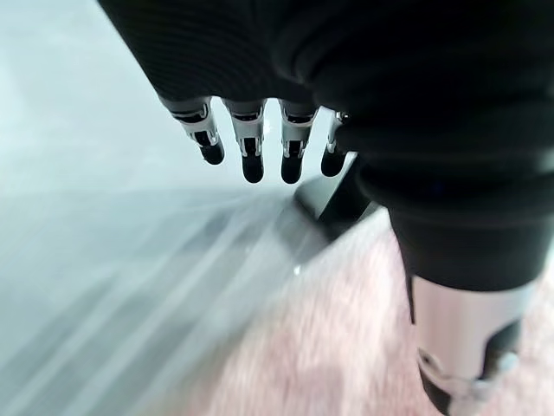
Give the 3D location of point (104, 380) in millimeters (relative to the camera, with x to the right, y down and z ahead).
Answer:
(-86, 76, 131)

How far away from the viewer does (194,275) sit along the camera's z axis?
0.165 meters

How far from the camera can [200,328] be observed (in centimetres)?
15.0

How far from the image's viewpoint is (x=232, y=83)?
8.2 centimetres

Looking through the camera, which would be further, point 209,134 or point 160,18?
point 209,134

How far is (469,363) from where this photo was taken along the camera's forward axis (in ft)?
0.260

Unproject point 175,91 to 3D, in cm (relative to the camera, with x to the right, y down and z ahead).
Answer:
(-3.5, -4.3, 8.9)

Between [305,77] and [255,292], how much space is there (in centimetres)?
12.7

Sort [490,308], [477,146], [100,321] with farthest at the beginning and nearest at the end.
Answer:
[100,321], [490,308], [477,146]

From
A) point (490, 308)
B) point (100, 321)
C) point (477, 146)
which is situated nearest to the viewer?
point (477, 146)

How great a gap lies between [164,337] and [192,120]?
0.115 metres

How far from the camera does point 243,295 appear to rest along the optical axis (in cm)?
16.3

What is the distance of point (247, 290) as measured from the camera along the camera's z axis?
0.539 ft

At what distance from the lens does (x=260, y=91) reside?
8.6cm

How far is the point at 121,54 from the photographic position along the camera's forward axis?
26.3 centimetres

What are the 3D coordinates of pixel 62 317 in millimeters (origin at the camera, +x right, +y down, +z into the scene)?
(-113, 49, 140)

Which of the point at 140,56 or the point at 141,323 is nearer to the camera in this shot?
the point at 140,56

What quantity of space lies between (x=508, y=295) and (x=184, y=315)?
0.473 ft

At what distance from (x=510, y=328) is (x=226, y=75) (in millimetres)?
104

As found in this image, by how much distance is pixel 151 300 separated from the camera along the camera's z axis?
15.3cm

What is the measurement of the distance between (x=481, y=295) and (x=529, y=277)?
0.41 inches

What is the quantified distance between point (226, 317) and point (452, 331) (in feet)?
0.374

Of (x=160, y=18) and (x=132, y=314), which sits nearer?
(x=160, y=18)
